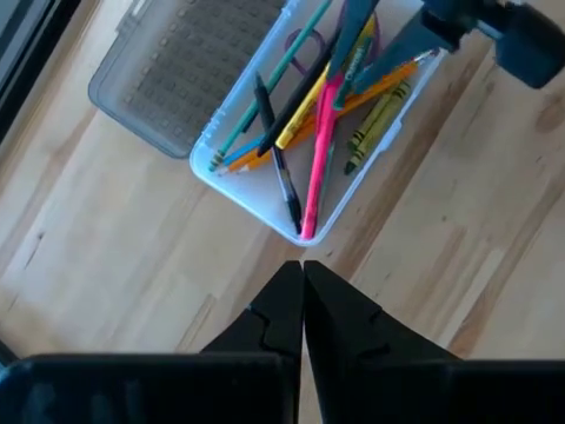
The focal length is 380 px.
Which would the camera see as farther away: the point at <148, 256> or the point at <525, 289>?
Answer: the point at <148, 256>
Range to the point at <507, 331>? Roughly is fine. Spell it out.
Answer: two hundred eighty-six millimetres
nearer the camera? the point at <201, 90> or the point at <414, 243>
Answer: the point at <414, 243>
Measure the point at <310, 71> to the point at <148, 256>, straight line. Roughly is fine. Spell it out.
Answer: two hundred twenty-five millimetres
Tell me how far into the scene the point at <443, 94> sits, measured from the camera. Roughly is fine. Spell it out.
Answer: three hundred nineteen millimetres
